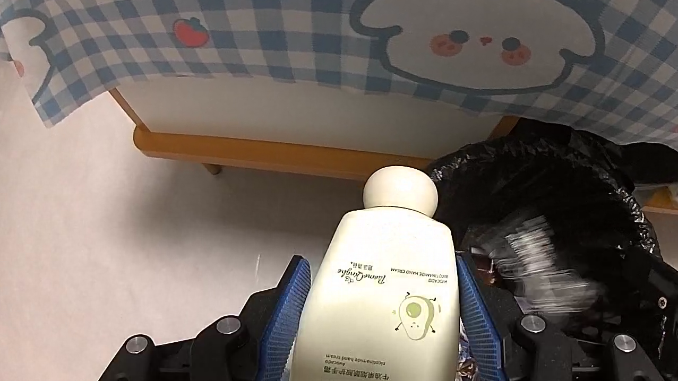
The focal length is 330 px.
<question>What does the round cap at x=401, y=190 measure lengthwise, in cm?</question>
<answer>Somewhere around 2.7 cm.</answer>
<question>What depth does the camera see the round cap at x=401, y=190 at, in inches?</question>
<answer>About 4.6 in.</answer>
